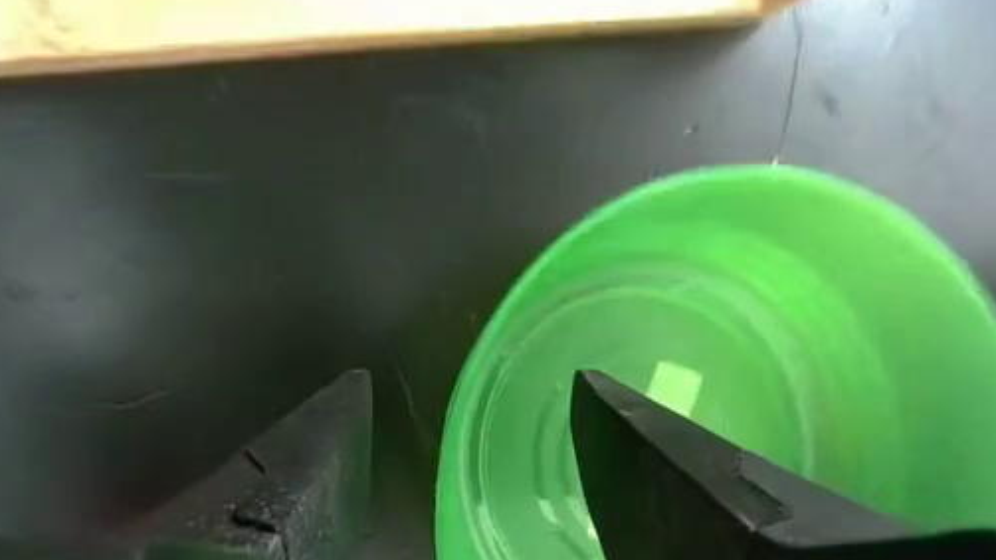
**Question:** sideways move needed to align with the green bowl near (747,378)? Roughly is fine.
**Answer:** 7 cm to the right

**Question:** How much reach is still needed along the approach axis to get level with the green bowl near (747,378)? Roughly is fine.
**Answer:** 4 cm

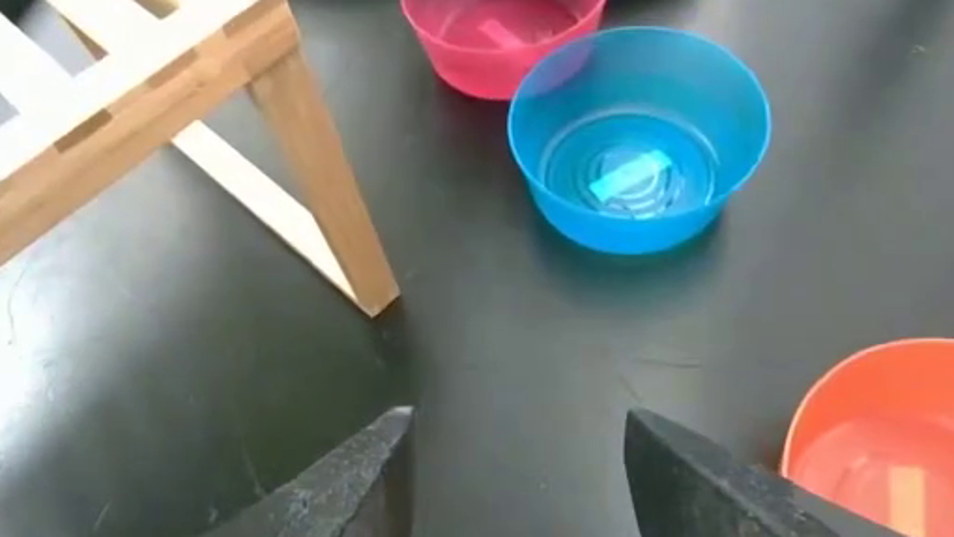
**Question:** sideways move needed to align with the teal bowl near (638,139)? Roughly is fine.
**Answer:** 8 cm to the right

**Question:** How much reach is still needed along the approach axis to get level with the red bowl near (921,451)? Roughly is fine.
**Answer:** 11 cm

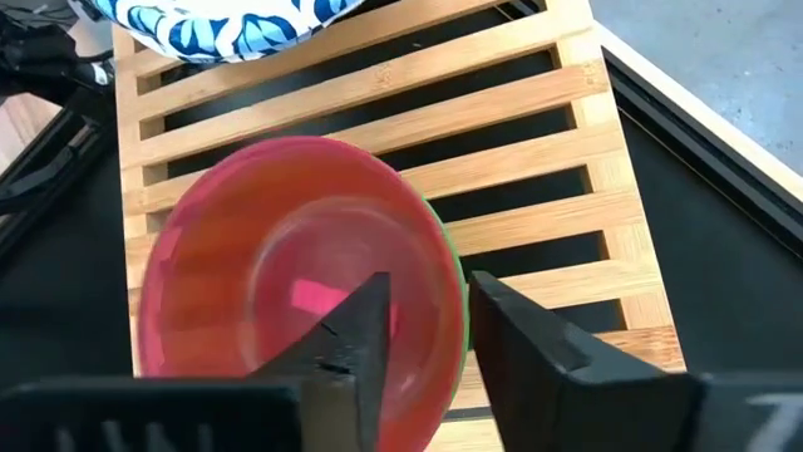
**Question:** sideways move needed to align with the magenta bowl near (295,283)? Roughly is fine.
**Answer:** 5 cm to the left

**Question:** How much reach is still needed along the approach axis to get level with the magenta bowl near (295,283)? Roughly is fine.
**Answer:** 6 cm

